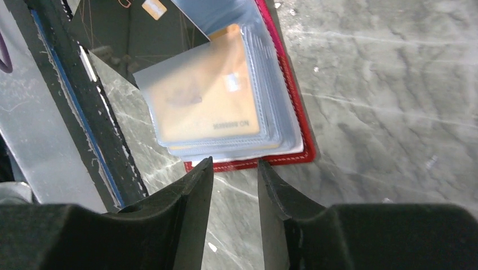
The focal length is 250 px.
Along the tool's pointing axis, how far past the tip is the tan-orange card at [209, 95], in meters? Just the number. 0.021
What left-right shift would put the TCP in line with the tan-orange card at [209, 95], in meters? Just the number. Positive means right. -0.013
